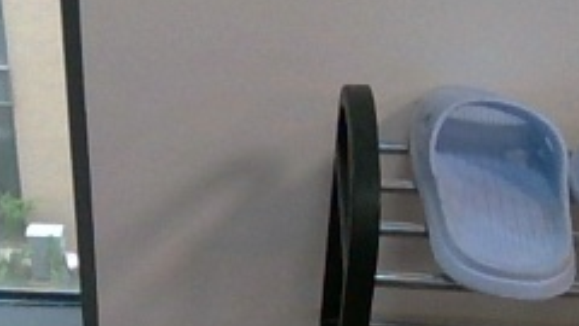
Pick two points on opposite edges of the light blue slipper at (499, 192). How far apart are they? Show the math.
Physical size ≈ 8.5 cm
Endpoints: (424, 198), (566, 187)
Size in pixels = √((566 − 424)² + (198 − 187)²) = 142 px
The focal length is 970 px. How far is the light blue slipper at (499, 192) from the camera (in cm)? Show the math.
Distance = focal length × physical size ÷ size in pixels = 970 × 8.5 ÷ 142 = 58.1 cm
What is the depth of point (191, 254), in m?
0.751
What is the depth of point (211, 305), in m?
0.771
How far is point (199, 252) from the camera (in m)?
0.749
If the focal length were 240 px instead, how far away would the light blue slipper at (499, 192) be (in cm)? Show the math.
Distance = focal length × physical size ÷ size in pixels = 240 × 8.5 ÷ 142 = 14.4 cm
